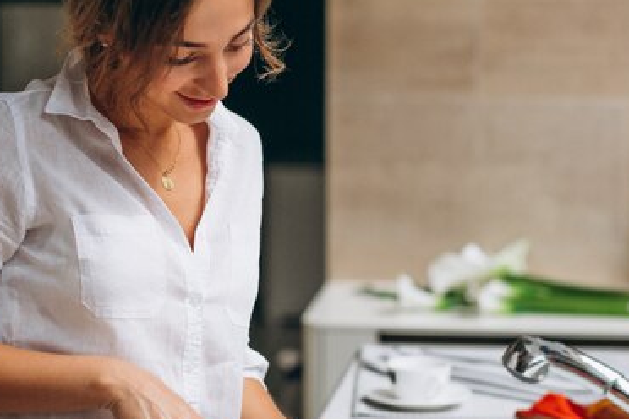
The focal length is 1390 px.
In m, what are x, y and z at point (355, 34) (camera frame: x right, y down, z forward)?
(0.10, -0.43, 3.45)

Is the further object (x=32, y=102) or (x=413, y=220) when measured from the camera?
(x=413, y=220)

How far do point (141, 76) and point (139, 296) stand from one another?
0.76 feet

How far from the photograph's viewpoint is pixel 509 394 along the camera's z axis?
2292 mm

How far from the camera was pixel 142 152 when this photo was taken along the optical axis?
1.58 metres

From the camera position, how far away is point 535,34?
134 inches

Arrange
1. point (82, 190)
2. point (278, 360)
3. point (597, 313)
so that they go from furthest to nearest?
point (278, 360)
point (597, 313)
point (82, 190)

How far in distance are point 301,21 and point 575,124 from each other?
2.64m

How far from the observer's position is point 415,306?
313cm

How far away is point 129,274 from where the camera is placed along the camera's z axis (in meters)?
1.48

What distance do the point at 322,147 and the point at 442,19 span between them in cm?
254

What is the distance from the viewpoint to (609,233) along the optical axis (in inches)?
133

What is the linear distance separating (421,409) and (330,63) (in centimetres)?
146

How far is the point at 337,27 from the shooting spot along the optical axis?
3.45 m

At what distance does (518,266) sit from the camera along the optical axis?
322cm

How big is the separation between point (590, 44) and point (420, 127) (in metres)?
0.46

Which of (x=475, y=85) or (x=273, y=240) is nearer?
(x=475, y=85)

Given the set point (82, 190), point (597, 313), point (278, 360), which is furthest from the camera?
point (278, 360)

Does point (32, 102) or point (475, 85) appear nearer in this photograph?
point (32, 102)

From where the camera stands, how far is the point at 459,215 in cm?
344

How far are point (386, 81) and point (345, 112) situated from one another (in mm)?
126

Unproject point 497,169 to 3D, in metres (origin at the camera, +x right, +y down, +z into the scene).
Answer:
(0.45, -0.10, 3.42)

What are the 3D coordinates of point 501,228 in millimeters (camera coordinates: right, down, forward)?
(462, 48, 3428)
